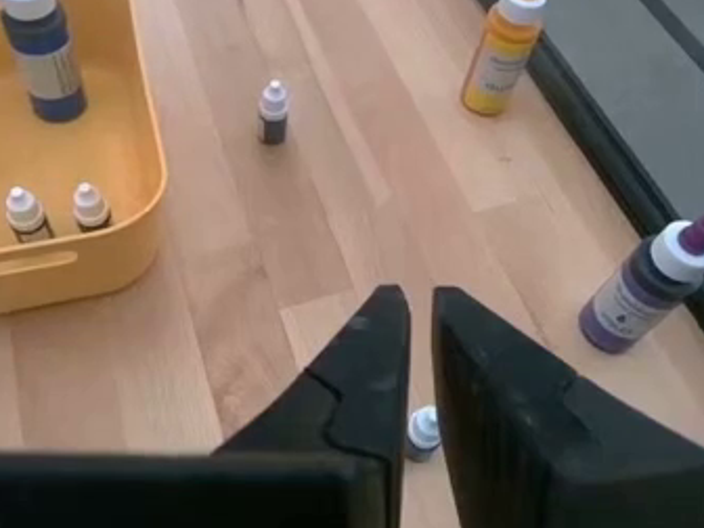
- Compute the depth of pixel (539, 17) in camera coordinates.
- 41.9 cm or so.
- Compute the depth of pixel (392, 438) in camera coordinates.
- 6.7 cm or so.
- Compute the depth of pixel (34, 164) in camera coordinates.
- 41.3 cm or so.
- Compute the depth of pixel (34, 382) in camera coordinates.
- 34.7 cm or so.
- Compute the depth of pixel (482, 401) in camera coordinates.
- 7.8 cm or so.
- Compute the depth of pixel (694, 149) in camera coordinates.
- 164.2 cm or so.
